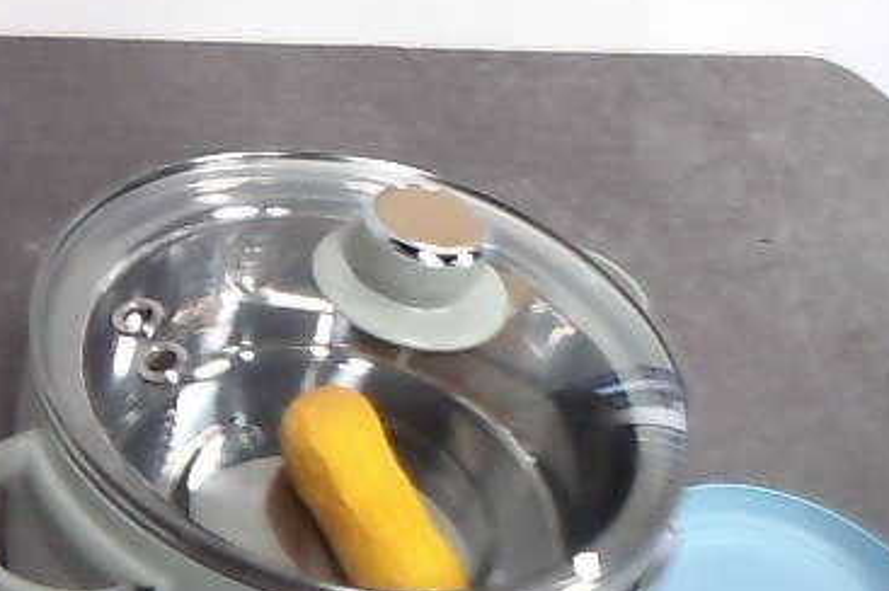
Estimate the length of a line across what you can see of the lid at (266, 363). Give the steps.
Actual span ≈ 23.7 cm
Edges: (32, 310), (682, 458)
Apparent span = √((682 - 32)² + (458 - 310)²) = 667 px
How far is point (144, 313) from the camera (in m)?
0.410
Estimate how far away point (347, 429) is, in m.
0.440
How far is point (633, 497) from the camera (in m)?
0.407
